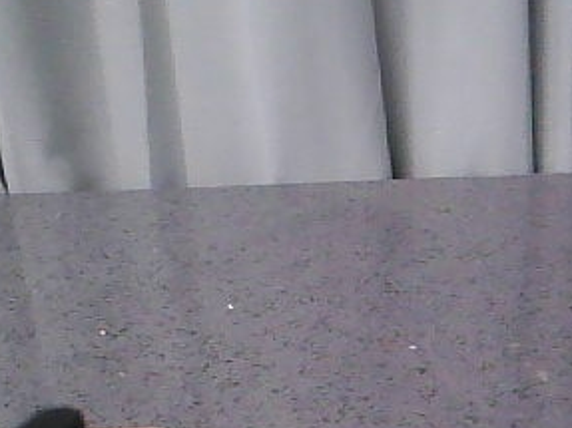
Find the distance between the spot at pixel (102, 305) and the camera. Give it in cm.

59.7 cm

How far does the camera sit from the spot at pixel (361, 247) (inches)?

25.2 in

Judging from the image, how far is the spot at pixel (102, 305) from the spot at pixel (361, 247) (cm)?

16.6 cm

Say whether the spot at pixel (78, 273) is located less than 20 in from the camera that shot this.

no

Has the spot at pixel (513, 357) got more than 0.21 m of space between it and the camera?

yes

